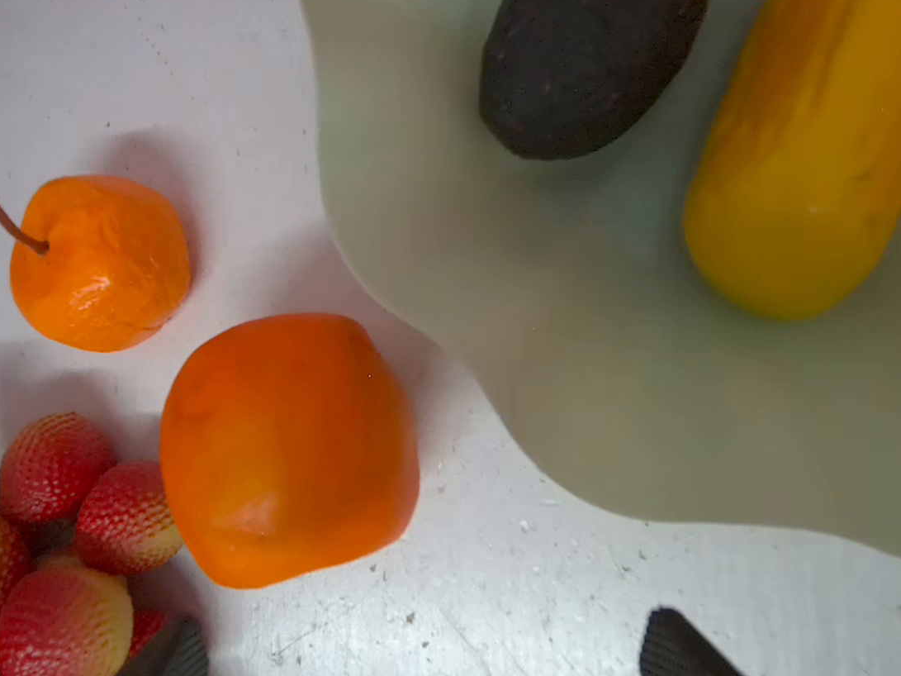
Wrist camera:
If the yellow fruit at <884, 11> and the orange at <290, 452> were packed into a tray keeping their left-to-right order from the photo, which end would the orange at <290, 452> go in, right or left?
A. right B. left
B
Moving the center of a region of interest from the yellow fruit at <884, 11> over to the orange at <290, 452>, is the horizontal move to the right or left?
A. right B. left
B
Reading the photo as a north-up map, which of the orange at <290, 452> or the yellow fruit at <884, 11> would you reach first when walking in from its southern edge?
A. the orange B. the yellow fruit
A
